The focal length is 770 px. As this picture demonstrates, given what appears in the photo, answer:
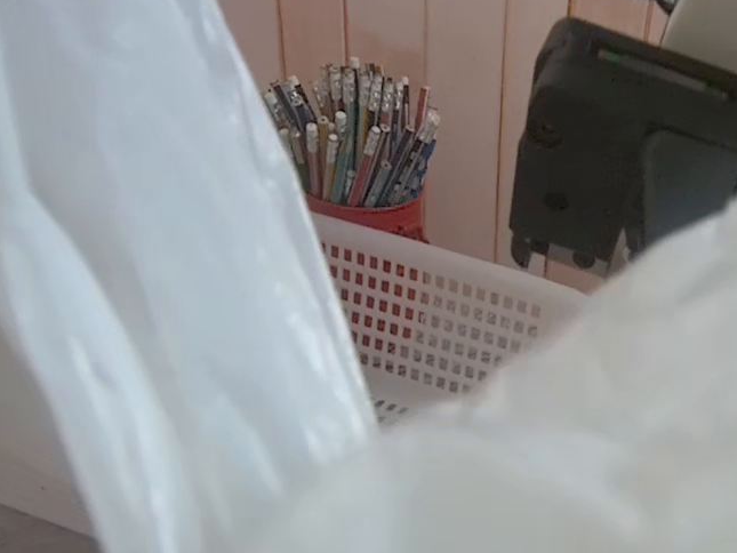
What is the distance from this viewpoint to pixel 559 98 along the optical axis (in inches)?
6.33

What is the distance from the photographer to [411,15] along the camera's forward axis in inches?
26.22

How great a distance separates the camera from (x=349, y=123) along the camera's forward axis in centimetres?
58.7

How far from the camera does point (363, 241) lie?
0.59 m

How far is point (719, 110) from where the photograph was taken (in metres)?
0.15

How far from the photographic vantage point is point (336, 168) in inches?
23.16
